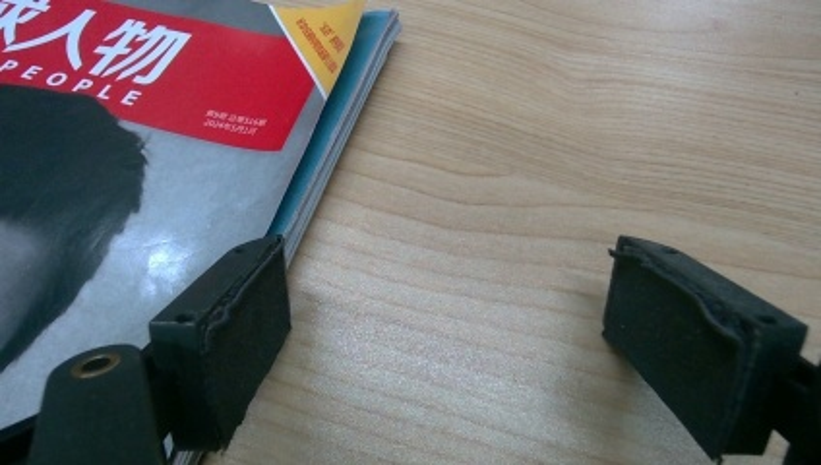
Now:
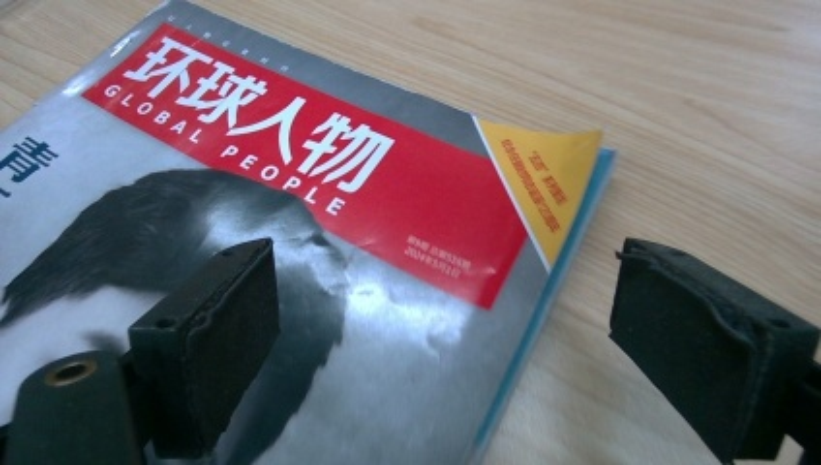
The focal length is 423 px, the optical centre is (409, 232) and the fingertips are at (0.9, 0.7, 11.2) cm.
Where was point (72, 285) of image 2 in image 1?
out of view
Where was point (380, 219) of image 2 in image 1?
[178, 101]
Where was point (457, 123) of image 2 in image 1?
[255, 12]
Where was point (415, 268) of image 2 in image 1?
[213, 135]
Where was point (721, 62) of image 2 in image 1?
out of view
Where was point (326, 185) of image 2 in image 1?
[120, 81]
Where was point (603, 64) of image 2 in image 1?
out of view
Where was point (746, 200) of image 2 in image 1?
[517, 44]
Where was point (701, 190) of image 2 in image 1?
[481, 42]
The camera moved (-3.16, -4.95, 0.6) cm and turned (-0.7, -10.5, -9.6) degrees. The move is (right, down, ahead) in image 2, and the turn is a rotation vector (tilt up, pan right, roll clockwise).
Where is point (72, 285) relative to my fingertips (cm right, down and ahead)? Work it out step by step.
Match in image 1: out of view, so can't triangulate
Depth by eye ≈ 13.2 cm
Right of the camera ≈ -10.7 cm
Down from the camera ≈ 1.7 cm
From the fingertips = (right, down, depth) - fingertips = (-10.7, 1.7, 13.2) - (0.9, 0.7, 11.2) = (-11.6, 1.0, 2.0) cm
Would the fingertips close on that exact spot? no
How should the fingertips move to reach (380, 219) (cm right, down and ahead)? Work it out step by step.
Match in image 1: (178, 101)
Lens distortion: small
With the camera's turn undone = (178, 101) rotated by (0.7, 10.5, 9.6) degrees = (292, 77)
Disparity in y = 77 - 219 = -142 px
Pixels from centre = 77 - 232 = -155 px
Depth = (focal length · move down - pixels from centre · move ahead) / disparity = (423 · (-4.95) - (-155) · 0.6) / (-142) = (-2093.85 - (-93)) / (-142) = -2000.85 / (-142) = 14.1 cm
Right of the camera = (x - centre x) · depth / focal length = (380 - 409) · 14.1 / 423 = -1.0 cm
Down from the camera = (y - centre y) · depth / focal length = (219 - 232) · 14.1 / 423 = -0.4 cm
From the fingertips = (right, down, depth) - fingertips = (-1.0, -0.4, 14.1) - (0.9, 0.7, 11.2) = (-1.9, -1.1, 2.9) cm
Would the fingertips close on that exact spot? no
